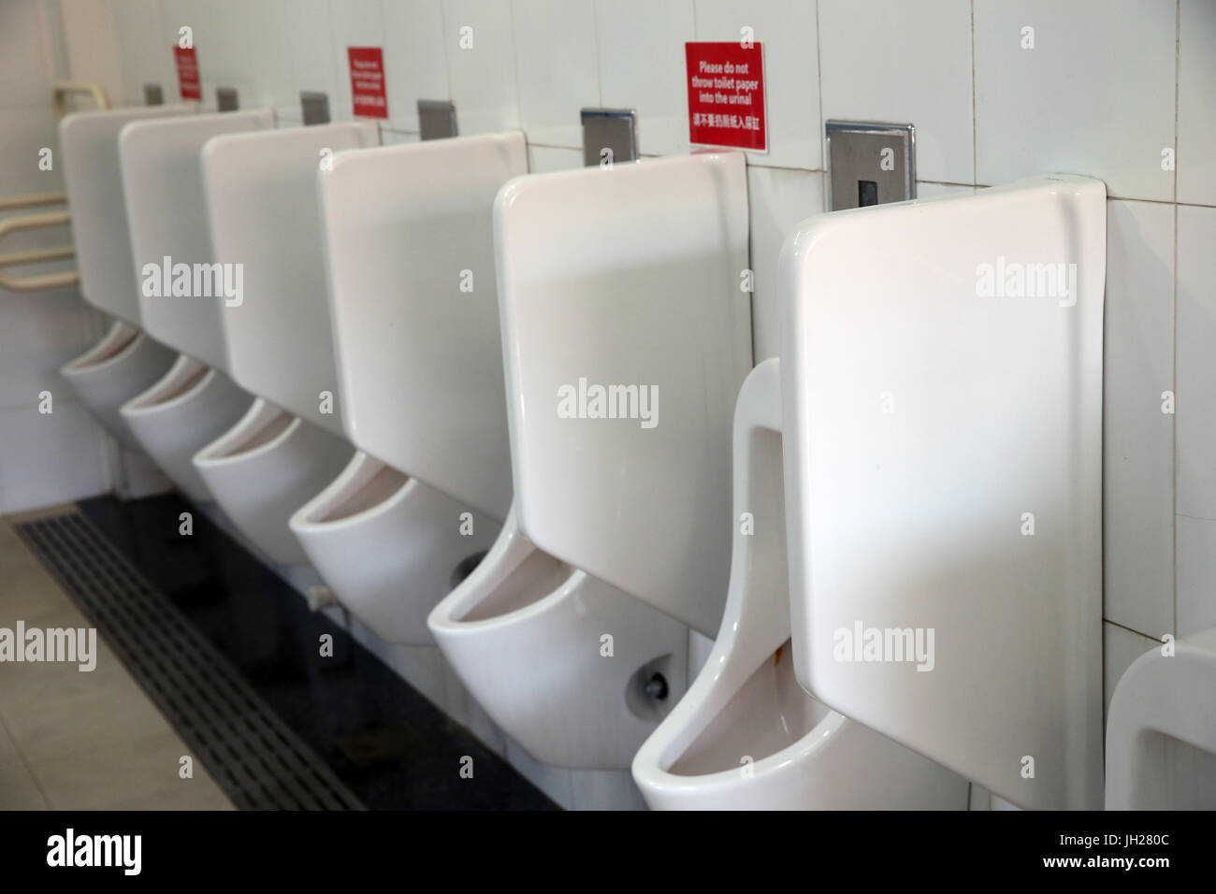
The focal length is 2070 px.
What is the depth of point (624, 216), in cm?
240.4
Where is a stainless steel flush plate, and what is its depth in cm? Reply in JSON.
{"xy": [870, 163], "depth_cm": 223.0}
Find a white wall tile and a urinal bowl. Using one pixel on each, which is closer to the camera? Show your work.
White wall tile: at (1139, 416), depth ≈ 198.9 cm
Urinal bowl: at (782, 755), depth ≈ 219.8 cm
Comparison: 198.9 < 219.8
Closer: white wall tile
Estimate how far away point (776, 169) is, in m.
2.397
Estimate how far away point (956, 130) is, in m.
2.122
